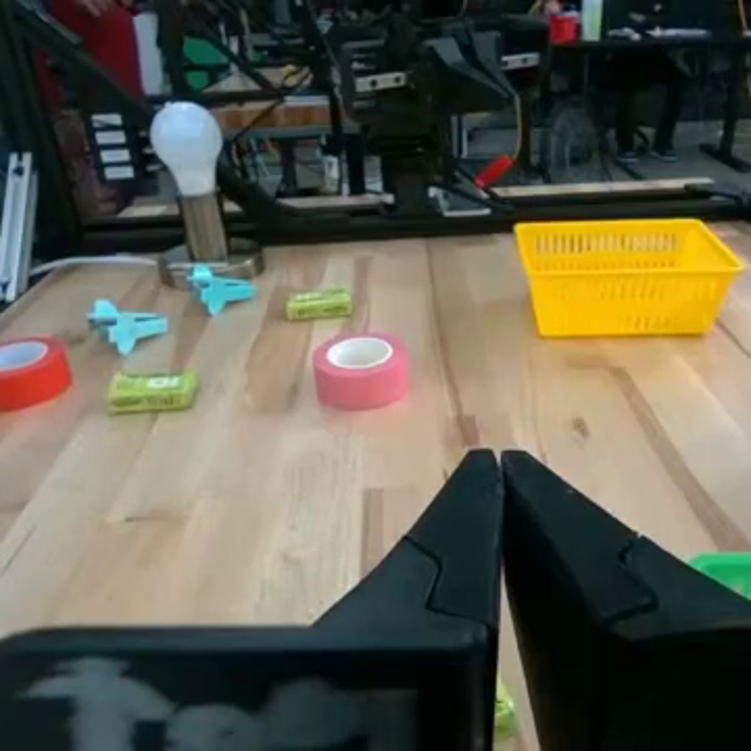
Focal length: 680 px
Question: If you stood opposite the camera facing the lens, which side is the red tape roll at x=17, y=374 on, right or left?
Answer: right

Question: Would a person facing the camera need to reach to their left to get the red tape roll?
Answer: no

Question: The small yellow-green box at x=138, y=393 would fall on which page of a book spread, left or right, if the image is printed mirrored?
Answer: right

